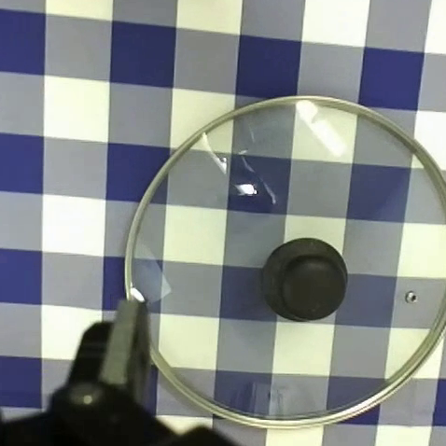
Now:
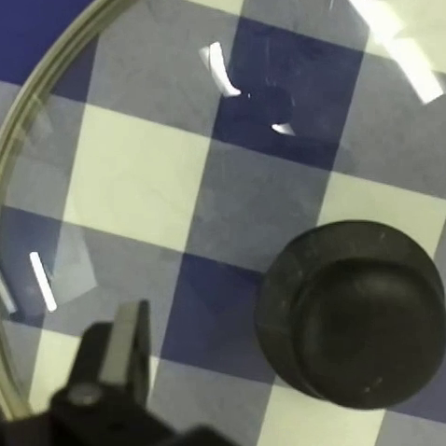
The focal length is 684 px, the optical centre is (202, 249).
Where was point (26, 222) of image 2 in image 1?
[147, 264]
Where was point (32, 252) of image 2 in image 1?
[152, 278]
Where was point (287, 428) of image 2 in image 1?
[285, 339]
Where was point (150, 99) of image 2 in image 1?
[196, 197]
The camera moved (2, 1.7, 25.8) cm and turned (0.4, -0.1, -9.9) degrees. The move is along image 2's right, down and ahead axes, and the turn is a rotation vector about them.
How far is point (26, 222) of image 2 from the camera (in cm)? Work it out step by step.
Match in image 1: (147, 264)
Lens distortion: small
Without the rotation = (147, 264) rotated by (-0.4, 0.1, 9.9) degrees = (146, 259)
Shift in x = 146 - 26 = 120 px
Pixels from centre = 146 - 202 = -56 px
Depth = (focal length · move right - pixels from centre · move ahead) / shift = (684 · 2 - (-56) · 25.8) / 120 = (1368 - (-1444.8)) / 120 = 2812.8 / 120 = 23.4 cm
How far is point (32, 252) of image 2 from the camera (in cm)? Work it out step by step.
Match in image 1: (152, 278)
Lens distortion: small
Without the rotation = (152, 278) rotated by (-0.4, 0.1, 9.9) degrees = (149, 274)
Shift in x = 149 - 32 = 117 px
Pixels from centre = 149 - 202 = -53 px
Depth = (focal length · move right - pixels from centre · move ahead) / shift = (684 · 2 - (-53) · 25.8) / 117 = (1368 - (-1367.4)) / 117 = 2735.4 / 117 = 23.4 cm
